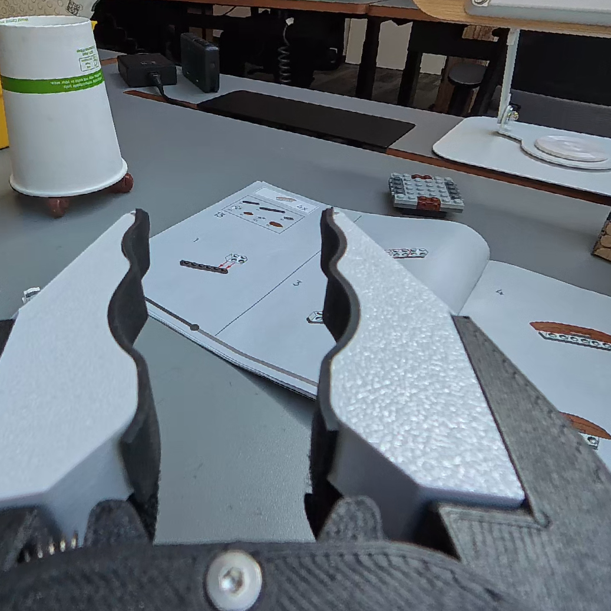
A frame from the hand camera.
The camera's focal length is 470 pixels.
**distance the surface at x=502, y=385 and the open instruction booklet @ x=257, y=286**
I get 20.6 centimetres.

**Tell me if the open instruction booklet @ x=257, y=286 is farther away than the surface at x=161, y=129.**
no

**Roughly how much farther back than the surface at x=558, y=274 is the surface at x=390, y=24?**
Roughly 395.0 centimetres.

